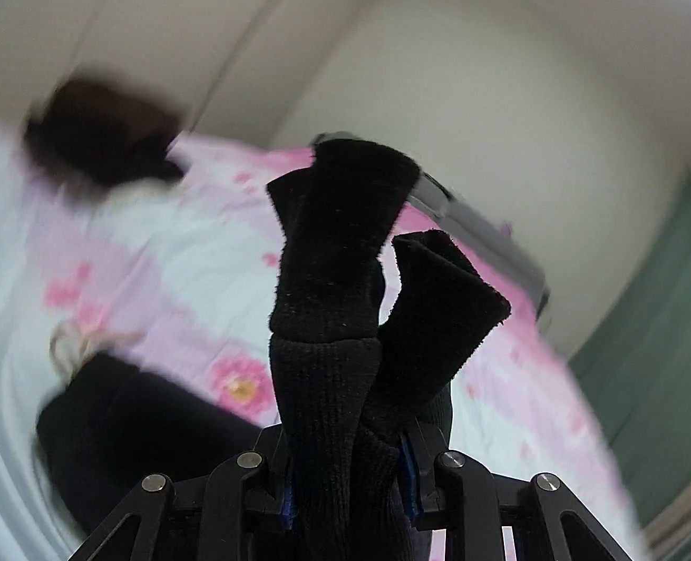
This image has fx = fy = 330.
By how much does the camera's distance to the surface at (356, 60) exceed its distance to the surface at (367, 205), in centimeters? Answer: 205.7 cm
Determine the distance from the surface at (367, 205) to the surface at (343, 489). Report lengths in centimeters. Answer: 7.0 cm
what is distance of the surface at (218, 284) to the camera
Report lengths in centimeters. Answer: 39.0 cm
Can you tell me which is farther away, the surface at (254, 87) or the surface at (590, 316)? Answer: the surface at (590, 316)
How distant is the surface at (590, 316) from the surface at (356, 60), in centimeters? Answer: 274.0 cm
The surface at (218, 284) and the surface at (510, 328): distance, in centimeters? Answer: 108.0 cm
